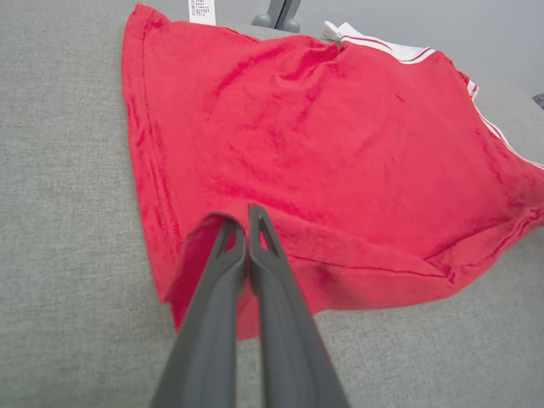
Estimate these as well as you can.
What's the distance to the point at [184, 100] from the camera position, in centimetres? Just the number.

20.3

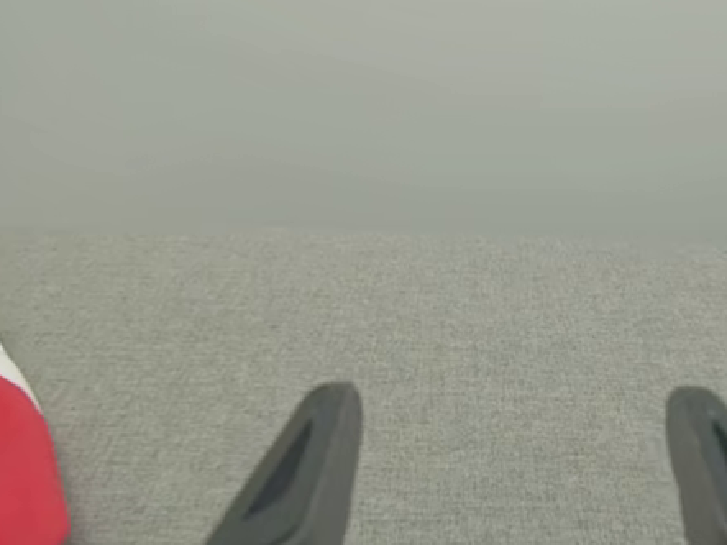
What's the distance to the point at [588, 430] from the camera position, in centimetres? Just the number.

26.2

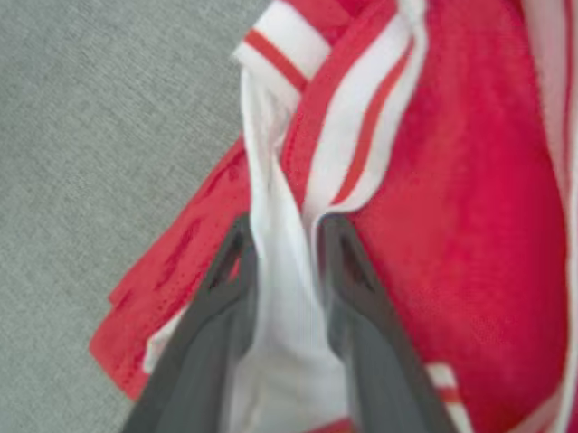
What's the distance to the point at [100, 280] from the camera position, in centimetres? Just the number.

15.7

